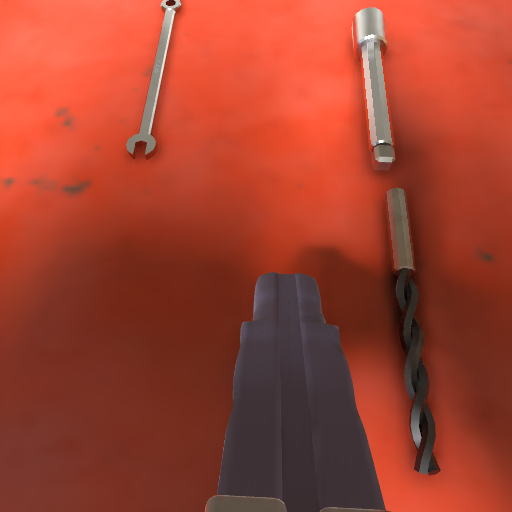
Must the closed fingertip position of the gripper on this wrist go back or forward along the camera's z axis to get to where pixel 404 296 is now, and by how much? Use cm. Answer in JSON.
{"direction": "forward", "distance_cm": 5.0}

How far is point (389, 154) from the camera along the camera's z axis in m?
0.248

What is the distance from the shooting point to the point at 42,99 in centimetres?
28.9

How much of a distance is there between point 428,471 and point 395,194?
13.3 centimetres

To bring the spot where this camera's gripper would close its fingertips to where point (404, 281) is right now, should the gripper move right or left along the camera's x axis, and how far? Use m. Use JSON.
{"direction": "right", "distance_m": 0.061}

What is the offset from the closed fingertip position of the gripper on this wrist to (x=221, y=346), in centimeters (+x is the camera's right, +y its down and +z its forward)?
(-2.7, 2.9, 4.6)

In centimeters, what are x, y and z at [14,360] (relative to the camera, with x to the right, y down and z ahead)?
(-11.2, 4.9, 21.0)

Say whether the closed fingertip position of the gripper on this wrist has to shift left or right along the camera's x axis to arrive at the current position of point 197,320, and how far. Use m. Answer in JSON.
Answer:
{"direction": "left", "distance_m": 0.039}

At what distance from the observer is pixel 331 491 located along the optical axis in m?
0.075

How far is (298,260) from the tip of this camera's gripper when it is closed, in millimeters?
69

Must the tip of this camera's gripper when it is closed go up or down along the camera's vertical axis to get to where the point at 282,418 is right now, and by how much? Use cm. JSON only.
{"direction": "down", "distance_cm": 1.9}

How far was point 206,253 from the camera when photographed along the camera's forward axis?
23.7 centimetres

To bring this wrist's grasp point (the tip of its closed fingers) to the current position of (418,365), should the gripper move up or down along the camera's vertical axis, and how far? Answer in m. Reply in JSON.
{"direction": "down", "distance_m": 0.035}

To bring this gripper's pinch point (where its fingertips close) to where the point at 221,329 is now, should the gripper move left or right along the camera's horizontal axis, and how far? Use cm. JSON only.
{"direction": "left", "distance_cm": 2.8}

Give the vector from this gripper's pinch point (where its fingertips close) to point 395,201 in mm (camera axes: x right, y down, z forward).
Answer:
(63, -43, 72)

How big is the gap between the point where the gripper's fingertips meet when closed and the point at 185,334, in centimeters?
7.0

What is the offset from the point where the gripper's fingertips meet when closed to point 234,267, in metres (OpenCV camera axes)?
(-0.022, -0.008, 0.066)

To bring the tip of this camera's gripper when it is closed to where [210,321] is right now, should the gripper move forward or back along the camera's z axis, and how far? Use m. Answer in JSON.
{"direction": "forward", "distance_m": 0.052}
